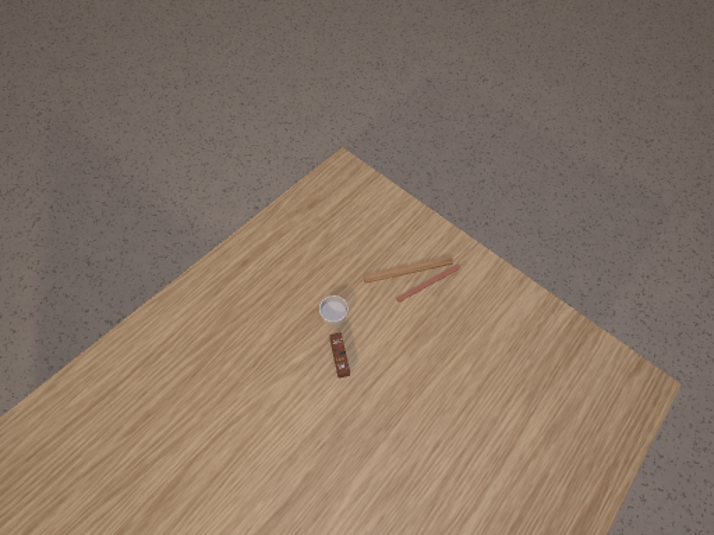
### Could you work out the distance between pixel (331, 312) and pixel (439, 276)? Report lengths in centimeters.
18.7

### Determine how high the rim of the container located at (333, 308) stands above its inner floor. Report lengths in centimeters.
1.7

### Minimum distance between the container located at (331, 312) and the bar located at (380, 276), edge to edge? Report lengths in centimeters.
5.2

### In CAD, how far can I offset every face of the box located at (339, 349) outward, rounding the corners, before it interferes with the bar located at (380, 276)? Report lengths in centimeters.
9.7

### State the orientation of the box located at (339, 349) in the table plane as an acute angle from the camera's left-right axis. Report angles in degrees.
77

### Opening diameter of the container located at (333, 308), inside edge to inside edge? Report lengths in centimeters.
4.0

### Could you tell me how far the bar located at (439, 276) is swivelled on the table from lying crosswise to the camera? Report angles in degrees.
31

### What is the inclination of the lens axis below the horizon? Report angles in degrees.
61

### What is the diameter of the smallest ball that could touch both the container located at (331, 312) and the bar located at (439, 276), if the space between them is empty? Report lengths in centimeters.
8.1

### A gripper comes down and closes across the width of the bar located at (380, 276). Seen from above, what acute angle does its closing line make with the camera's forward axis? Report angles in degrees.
15

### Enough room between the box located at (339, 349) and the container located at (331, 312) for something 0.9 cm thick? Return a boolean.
true

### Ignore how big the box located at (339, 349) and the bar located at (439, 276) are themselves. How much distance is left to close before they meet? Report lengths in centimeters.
10.7

